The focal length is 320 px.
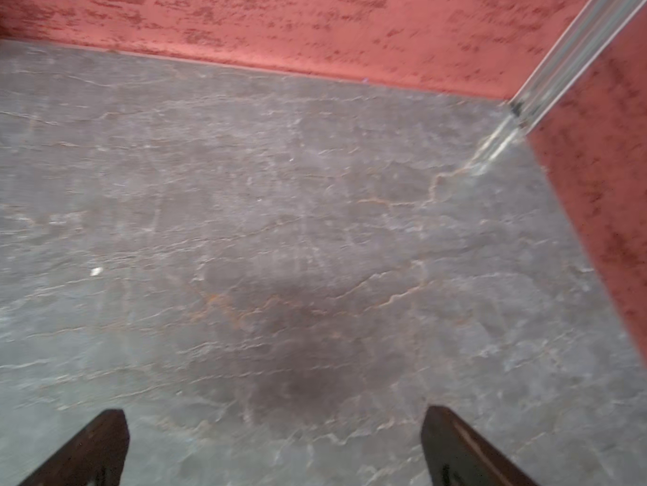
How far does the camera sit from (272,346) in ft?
0.772

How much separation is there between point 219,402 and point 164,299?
84 millimetres

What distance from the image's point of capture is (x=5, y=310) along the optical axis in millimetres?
194

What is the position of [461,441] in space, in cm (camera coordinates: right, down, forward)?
(3.3, 4.6, 8.5)

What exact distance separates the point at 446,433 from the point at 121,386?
0.202 meters

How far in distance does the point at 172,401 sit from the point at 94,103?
1.007 ft

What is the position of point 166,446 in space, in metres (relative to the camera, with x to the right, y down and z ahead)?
(-0.099, 0.120, 0.185)

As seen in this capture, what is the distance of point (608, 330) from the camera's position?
0.319 meters

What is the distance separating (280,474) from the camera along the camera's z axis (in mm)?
196

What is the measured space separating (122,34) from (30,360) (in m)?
0.390

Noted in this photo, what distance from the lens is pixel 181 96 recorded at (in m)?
0.349

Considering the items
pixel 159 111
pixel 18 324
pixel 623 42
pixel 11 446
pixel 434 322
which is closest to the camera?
pixel 11 446

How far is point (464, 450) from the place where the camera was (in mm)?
83

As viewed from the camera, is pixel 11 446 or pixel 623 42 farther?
pixel 623 42

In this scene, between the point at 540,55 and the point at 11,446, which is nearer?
the point at 11,446

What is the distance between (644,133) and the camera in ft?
1.270

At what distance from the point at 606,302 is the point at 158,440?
0.391 meters

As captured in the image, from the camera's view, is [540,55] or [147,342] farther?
[540,55]

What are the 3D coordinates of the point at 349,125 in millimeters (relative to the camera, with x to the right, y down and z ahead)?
(28, -128, 387)

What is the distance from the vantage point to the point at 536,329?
301 millimetres

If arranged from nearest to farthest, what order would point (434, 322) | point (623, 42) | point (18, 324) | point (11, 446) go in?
point (11, 446)
point (18, 324)
point (434, 322)
point (623, 42)

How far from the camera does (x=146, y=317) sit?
0.220 metres

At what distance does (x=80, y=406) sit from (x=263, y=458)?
0.406 ft
